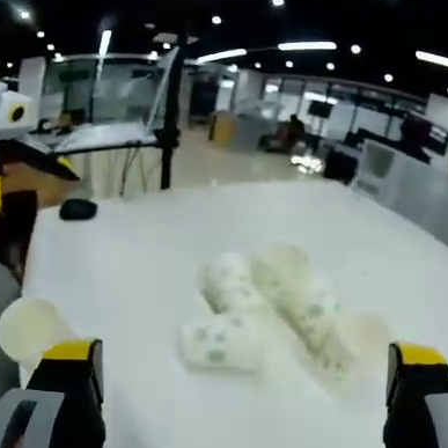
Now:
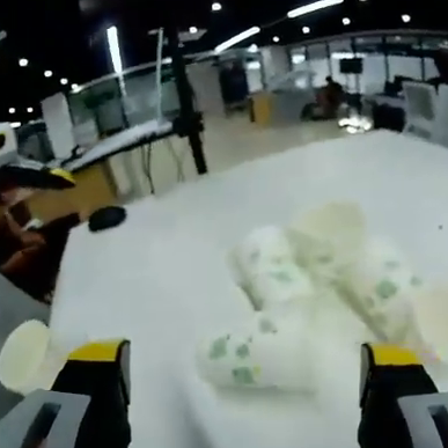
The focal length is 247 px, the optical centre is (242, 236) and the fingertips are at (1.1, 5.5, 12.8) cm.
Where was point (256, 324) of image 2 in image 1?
[228, 321]
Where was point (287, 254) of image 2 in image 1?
[248, 275]
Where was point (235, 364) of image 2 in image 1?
[213, 346]
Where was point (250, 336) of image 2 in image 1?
[226, 328]
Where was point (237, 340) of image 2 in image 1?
[216, 330]
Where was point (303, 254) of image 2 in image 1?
[259, 277]
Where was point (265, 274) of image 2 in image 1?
[233, 287]
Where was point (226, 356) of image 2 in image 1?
[207, 340]
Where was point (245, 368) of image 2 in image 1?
[220, 350]
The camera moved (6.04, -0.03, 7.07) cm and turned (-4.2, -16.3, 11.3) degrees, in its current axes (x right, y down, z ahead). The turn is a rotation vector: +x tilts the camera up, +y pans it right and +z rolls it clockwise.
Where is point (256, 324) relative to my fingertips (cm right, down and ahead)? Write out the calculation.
Same point in image 1: (228, 321)
Lens distortion: small
Corrected for the turn = (228, 321) rotated by (4.2, 16.3, -11.3) degrees = (314, 298)
Disparity in x = 314 - 256 = 58 px
Pixels from centre = 314 - 242 = 72 px
Depth = (focal length * move right - pixels from centre * move ahead) / disparity = (247 * 6.04 - 72 * 7.07) / 58 = (1491.88 - 509.04) / 58 = 982.84 / 58 = 16.9 cm
Right of the camera: about 1.0 cm
Down from the camera: about 6.3 cm
Offset = (right, down, depth) - fingertips = (1.0, 6.3, 16.9) - (1.1, 5.5, 12.8) = (-0.1, 0.8, 4.1) cm
Between the fingers? no
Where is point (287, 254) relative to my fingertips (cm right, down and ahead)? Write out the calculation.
Same point in image 1: (248, 275)
Lens distortion: small
Corrected for the turn = (248, 275) rotated by (4.2, 16.3, -11.3) degrees = (326, 249)
Disparity in x = 326 - 287 = 39 px
Pixels from centre = 326 - 242 = 84 px
Depth = (focal length * move right - pixels from centre * move ahead) / disparity = (247 * 6.04 - 84 * 7.07) / 39 = (1491.88 - 593.88) / 39 = 898 / 39 = 23.0 cm
Right of the camera = (x - centre x) * depth / focal length = (287 - 242) * 23.0 / 247 = 4.2 cm
Down from the camera = (y - centre y) * depth / focal length = (254 - 236) * 23.0 / 247 = 1.7 cm
Offset = (right, down, depth) - fingertips = (4.2, 1.7, 23.0) - (1.1, 5.5, 12.8) = (3.1, -3.8, 10.2) cm
Between the fingers? no
